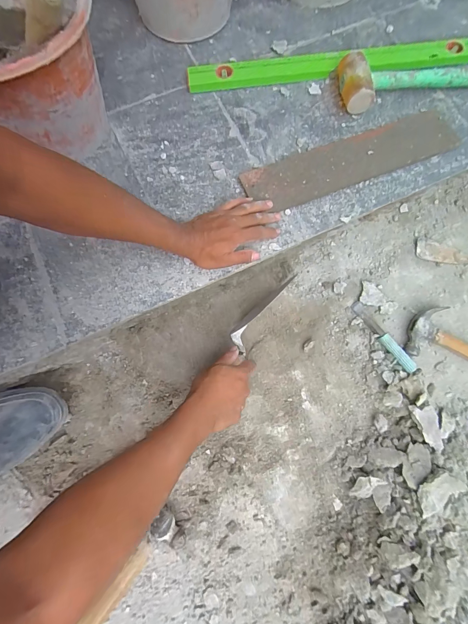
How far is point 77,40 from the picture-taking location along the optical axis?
394 mm

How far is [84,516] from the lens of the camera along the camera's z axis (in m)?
0.269

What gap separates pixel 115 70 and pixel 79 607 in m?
0.820

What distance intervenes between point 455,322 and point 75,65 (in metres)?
0.746

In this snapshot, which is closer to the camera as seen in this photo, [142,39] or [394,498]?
[394,498]

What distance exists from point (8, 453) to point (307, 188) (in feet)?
2.002

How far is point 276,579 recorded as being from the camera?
1.577ft

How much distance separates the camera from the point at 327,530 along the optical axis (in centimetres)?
49.3

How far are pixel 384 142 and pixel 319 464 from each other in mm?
569

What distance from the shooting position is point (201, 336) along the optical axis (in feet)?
1.870

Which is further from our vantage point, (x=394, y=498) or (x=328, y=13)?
(x=328, y=13)

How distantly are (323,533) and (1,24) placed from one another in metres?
0.979

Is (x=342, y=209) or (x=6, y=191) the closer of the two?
(x=6, y=191)

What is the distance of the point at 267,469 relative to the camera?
0.506 metres

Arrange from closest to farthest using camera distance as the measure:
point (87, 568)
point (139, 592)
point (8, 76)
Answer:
1. point (87, 568)
2. point (8, 76)
3. point (139, 592)

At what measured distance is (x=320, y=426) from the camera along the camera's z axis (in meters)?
0.529

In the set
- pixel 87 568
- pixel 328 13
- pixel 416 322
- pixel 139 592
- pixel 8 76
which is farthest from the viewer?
pixel 328 13

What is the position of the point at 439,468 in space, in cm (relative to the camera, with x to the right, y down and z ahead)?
(32.3, 24.4, 48.1)

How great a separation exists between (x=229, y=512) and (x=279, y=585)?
0.427 feet

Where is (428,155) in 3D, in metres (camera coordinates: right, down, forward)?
(0.348, -0.281, 0.533)

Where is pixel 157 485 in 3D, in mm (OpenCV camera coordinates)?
(-75, 172, 313)

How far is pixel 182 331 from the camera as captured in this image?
0.570 m

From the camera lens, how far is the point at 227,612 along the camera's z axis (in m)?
0.468
